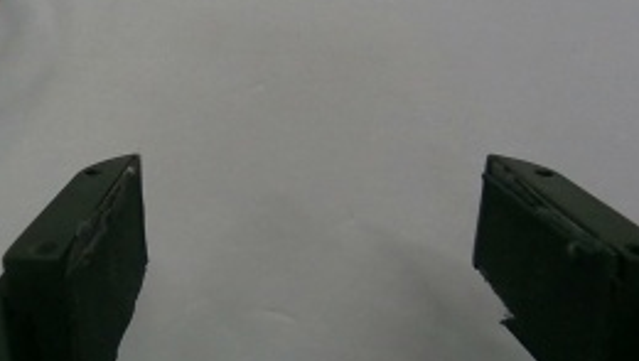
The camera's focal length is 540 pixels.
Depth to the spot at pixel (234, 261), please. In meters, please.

0.121 m.

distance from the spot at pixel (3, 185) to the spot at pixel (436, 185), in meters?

0.107 m.

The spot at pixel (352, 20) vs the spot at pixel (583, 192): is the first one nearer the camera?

No.

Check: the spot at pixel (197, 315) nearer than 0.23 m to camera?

Yes.

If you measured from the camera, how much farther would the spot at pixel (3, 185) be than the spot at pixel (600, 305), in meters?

0.054 m.

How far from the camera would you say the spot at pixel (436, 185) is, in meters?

0.135 m.

